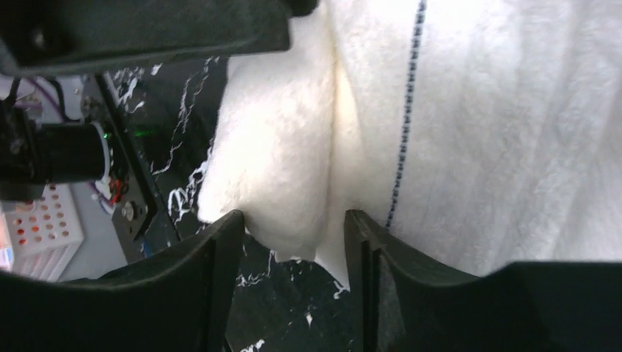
The towel near 452,135 lies roughly 0.076 m from the fingertips.
